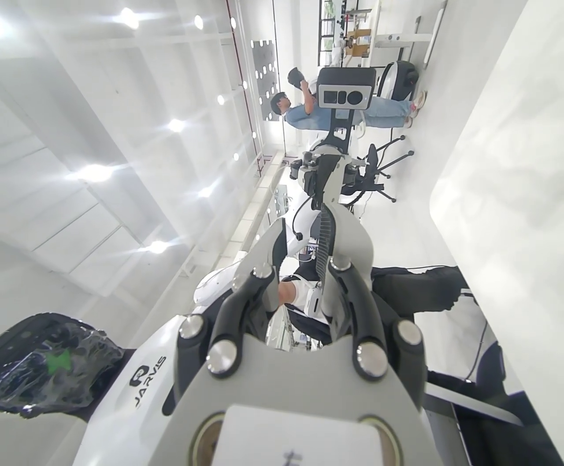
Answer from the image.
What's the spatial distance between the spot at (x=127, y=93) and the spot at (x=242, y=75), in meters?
They're about 3.101 m apart.

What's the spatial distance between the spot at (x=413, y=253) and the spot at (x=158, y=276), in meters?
They're about 4.586 m apart.

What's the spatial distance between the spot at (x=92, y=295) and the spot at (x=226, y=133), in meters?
They're about 4.155 m apart.

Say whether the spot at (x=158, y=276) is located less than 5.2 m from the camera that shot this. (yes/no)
yes

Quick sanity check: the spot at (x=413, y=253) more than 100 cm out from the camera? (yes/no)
yes

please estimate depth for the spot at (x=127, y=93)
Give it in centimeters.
Approximately 311.9 cm.

